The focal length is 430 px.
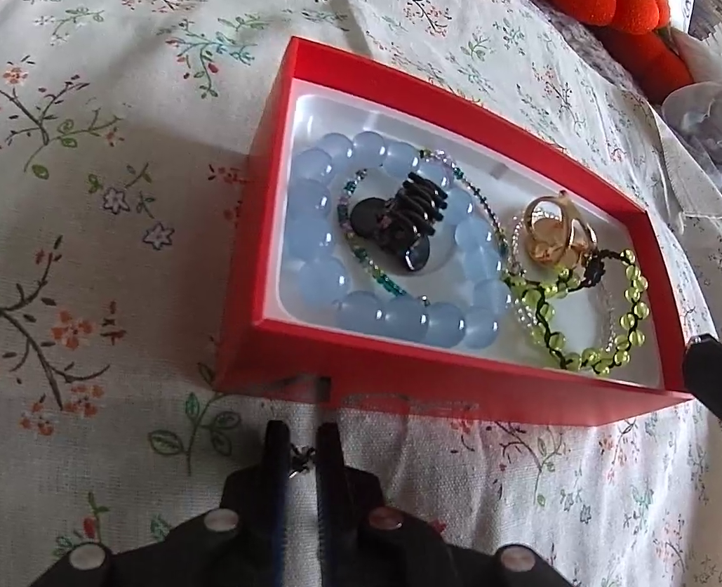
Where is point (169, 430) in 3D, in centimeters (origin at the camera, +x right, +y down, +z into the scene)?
(-5.0, 3.6, 10.2)

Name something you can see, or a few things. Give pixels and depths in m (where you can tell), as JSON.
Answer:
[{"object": "blue bead bracelet", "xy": [312, 217]}, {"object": "black hair clip", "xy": [403, 224], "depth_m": 0.108}, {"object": "green bead bracelet", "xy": [628, 308]}, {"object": "floral bedspread", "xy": [3, 238], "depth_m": 0.092}, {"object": "red box", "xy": [249, 308], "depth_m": 0.075}]

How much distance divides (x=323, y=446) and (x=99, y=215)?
0.094 metres

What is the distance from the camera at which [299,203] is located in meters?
0.103

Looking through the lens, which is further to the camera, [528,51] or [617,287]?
[528,51]

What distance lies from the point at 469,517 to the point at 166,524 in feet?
0.324

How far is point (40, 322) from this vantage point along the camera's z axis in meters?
0.092

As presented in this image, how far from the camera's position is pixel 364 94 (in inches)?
5.11

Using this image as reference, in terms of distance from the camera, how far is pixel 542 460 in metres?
0.157

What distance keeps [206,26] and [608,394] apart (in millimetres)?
222

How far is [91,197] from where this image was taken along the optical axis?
4.40 inches

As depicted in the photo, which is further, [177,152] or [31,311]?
[177,152]

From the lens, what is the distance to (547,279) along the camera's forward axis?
137 mm

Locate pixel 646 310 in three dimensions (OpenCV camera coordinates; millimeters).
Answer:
(107, 4, 135)

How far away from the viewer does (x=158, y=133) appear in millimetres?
133

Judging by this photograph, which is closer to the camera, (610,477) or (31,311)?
(31,311)

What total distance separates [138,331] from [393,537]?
0.086m

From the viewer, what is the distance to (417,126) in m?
0.137
